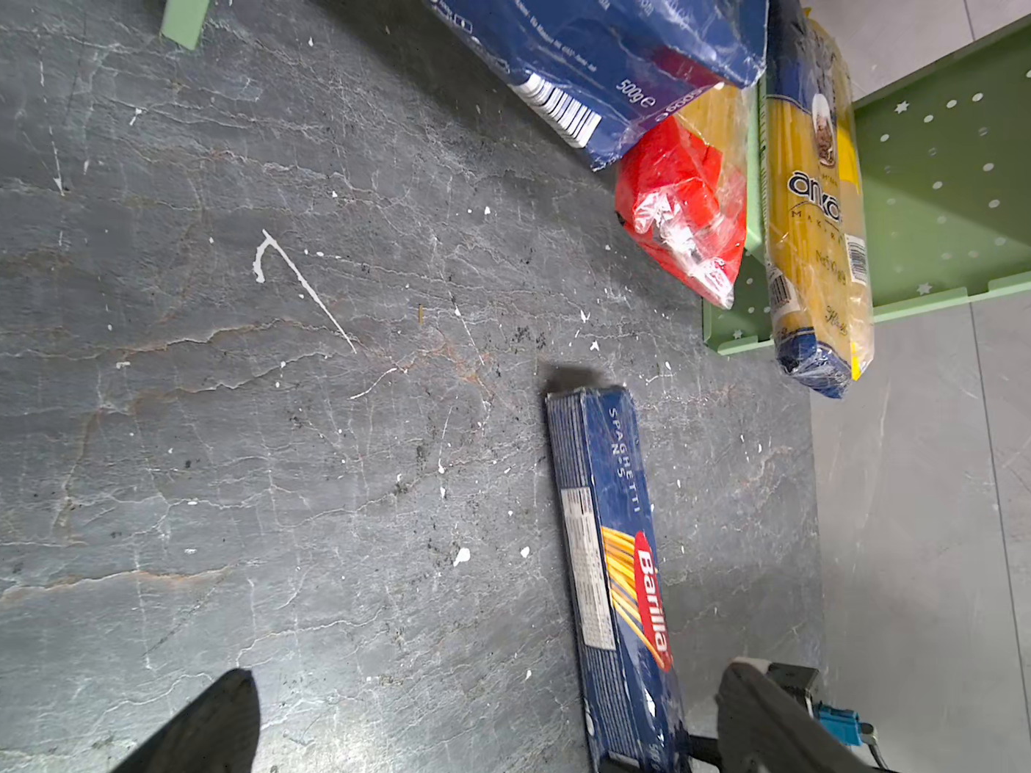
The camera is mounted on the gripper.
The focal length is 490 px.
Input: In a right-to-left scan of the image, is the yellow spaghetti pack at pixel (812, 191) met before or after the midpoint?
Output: before
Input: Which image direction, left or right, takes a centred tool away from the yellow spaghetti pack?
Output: left
